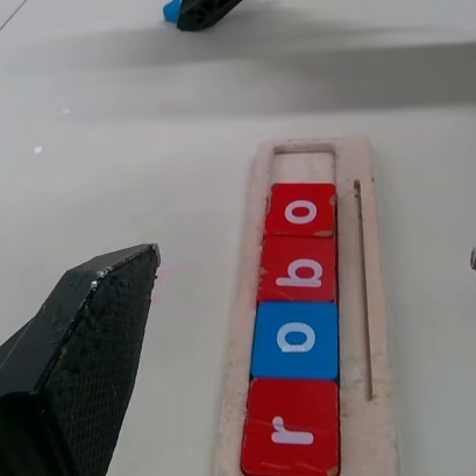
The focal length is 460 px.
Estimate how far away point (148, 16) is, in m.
0.346
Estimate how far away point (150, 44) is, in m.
0.321
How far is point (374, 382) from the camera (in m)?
0.159
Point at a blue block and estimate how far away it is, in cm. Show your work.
Location: (296, 334)
Edge pixels: (254, 339), (337, 341)
Span in the image = √((337 - 254)² + (341 - 339)²) = 83 px
True span ≈ 3.1 cm
Depth = focal length · true span / span in the image = 460 · 3.1 / 83 = 17.2 cm
